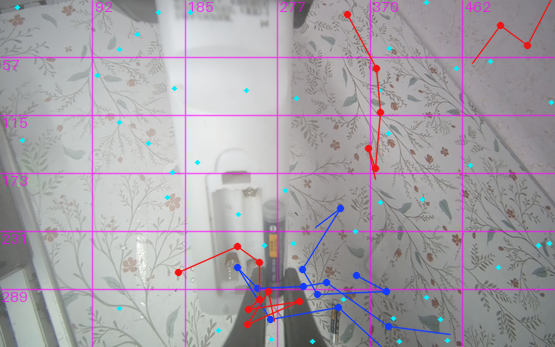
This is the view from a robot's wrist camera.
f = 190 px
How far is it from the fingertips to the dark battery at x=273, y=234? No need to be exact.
The Euclidean distance from the gripper fingertips to the dark battery at x=273, y=234 is 1 in.

